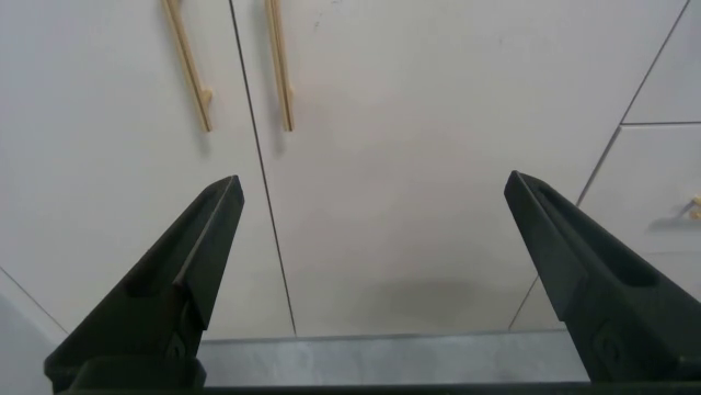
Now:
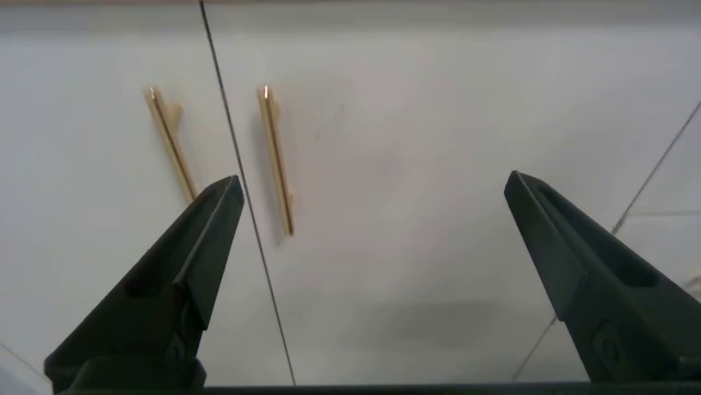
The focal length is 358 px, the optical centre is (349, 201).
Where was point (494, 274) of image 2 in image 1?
[480, 231]
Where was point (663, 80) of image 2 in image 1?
[615, 43]
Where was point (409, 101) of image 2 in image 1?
[400, 59]
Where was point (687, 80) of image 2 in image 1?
[635, 44]
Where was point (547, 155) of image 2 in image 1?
[520, 111]
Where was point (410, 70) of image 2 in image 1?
[401, 31]
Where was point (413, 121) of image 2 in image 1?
[404, 77]
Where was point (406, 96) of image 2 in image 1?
[398, 54]
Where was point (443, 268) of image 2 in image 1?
[433, 223]
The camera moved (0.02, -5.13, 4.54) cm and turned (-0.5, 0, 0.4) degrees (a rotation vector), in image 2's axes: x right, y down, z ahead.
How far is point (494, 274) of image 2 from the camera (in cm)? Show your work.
In image 1: (480, 231)
Lens distortion: small
Without the rotation = (480, 231) rotated by (0.5, 0, -0.4) degrees = (480, 227)
Disparity in y = 227 − 274 = -47 px
Pixels from centre = 227 − 201 = 26 px
Depth = (focal length × move down − pixels from centre × move ahead) / disparity = (358 × (-5.13) − 26 × 4.54) / (-47) = (-1836.54 − 118.04) / (-47) = -1954.58 / (-47) = 41.6 cm
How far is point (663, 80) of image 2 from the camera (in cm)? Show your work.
In image 1: (615, 43)
Lens distortion: small
Without the rotation = (615, 43) rotated by (0.5, 0, -0.4) degrees = (615, 37)
Disparity in x = 615 − 663 = -48 px
Pixels from centre = 615 − 349 = 266 px
Depth = (focal length × move right − pixels from centre × move ahead) / disparity = (358 × 0.02 − 266 × 4.54) / (-48) = (7.16 − 1207.64) / (-48) = -1200.48 / (-48) = 25.0 cm
